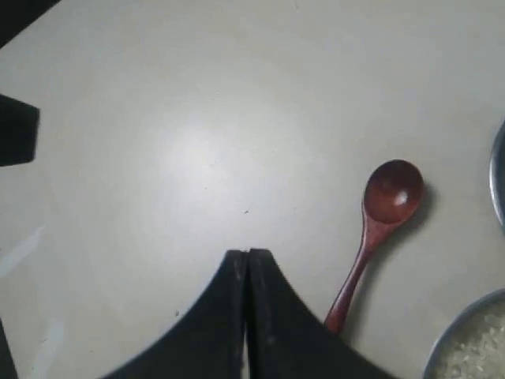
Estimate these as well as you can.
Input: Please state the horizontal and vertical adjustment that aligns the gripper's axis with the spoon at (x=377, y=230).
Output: Right: 92mm, down: 63mm.
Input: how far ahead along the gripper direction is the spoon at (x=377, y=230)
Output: Around 143mm.
